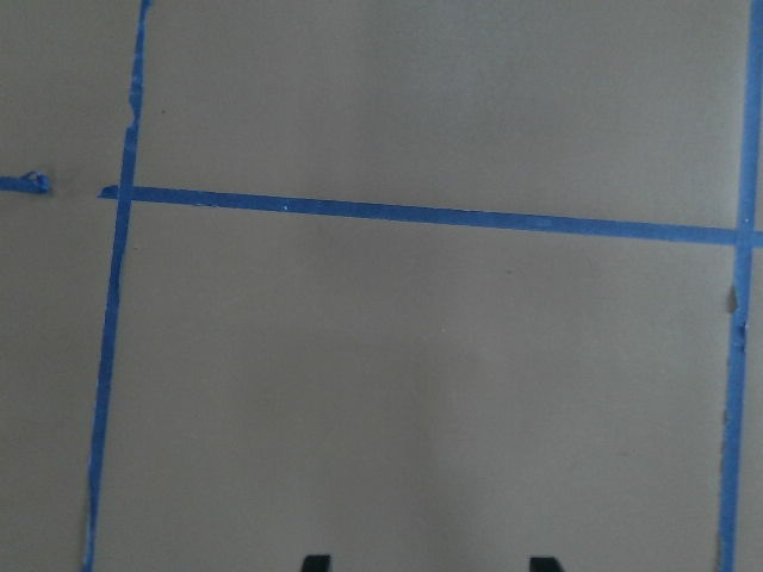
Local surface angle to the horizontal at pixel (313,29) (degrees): 0°
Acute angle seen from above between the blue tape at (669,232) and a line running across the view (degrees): 5°
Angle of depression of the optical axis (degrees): 84°
